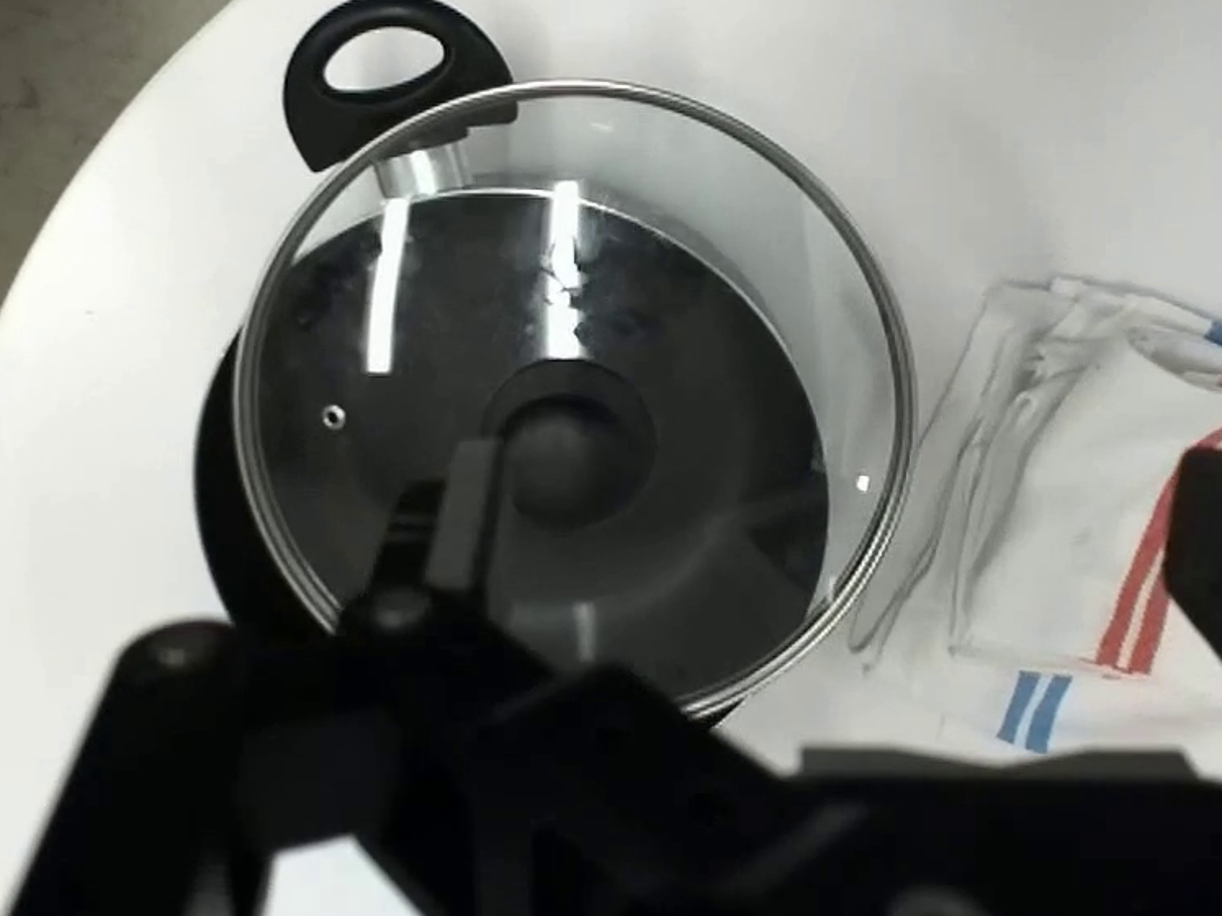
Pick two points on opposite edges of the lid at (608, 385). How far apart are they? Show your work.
Actual span ≈ 24.6 cm
Opposite edges: (255, 301), (907, 456)
Span in pixels = sqrt((907 - 255)^2 + (456 - 301)^2) = 670 px
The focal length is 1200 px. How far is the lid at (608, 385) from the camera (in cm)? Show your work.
Distance = focal length * actual span / span in pixels = 1200 * 24.6 / 670 = 44.1 cm
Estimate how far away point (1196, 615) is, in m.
0.153
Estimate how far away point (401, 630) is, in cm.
11.3
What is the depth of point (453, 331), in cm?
43.2
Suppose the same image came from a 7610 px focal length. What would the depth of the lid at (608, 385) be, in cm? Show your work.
Distance = focal length * actual span / span in pixels = 7610 * 24.6 / 670 = 279.4 cm
